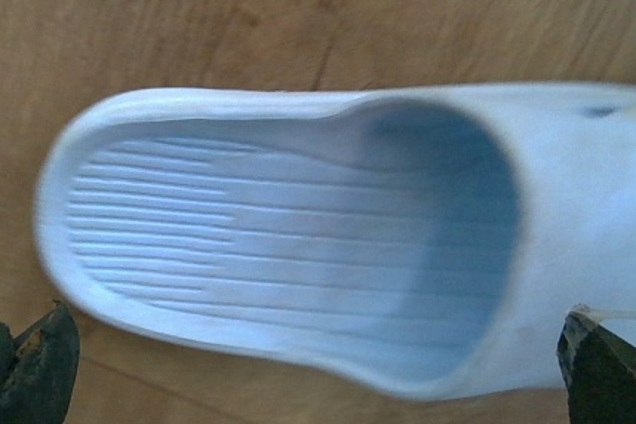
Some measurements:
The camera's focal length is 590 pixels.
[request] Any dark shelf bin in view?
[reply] no
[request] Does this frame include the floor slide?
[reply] yes
